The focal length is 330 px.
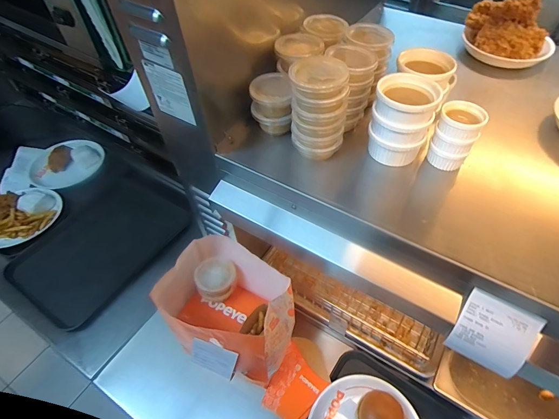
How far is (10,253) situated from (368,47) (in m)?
0.95

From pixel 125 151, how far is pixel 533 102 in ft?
3.55

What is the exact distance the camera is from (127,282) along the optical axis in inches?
33.64

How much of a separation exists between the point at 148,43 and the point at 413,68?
35.8cm

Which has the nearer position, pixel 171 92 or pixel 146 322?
pixel 171 92

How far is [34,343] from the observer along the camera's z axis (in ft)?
4.95

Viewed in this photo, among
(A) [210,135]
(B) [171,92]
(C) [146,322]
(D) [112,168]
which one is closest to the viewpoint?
(B) [171,92]

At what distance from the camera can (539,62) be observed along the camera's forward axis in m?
0.60

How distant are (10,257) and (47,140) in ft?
1.67

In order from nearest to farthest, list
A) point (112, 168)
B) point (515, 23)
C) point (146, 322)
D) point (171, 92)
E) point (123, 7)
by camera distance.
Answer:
1. point (123, 7)
2. point (171, 92)
3. point (515, 23)
4. point (146, 322)
5. point (112, 168)

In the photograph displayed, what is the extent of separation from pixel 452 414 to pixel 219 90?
737 millimetres

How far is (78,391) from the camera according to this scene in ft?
4.57

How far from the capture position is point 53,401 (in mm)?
1404

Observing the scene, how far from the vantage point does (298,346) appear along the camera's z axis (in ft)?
2.39

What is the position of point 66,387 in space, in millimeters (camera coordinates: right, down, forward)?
(-857, 722, 1406)

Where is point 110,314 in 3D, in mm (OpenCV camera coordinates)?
(-390, 246, 802)

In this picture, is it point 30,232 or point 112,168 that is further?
point 112,168

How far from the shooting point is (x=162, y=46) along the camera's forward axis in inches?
15.53

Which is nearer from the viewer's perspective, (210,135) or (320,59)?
(320,59)

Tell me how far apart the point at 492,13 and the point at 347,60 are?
40.6 centimetres

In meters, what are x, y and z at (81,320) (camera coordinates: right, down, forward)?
(-0.446, 0.252, 0.786)

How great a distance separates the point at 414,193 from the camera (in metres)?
0.49

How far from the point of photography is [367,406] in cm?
62.1
